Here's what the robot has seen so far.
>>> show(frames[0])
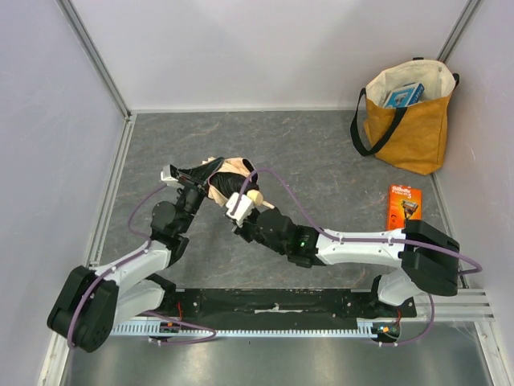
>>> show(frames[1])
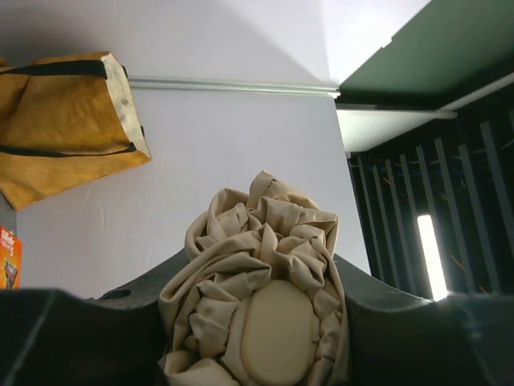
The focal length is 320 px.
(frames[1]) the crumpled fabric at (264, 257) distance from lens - 0.089 metres
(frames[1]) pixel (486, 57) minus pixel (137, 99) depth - 0.484 metres
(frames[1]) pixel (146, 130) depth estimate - 0.852 metres
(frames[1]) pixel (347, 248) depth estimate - 0.986 metres
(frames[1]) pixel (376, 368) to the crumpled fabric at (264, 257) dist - 0.040 metres
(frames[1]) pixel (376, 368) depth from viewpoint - 0.060 metres
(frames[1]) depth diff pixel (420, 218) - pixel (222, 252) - 2.043 metres
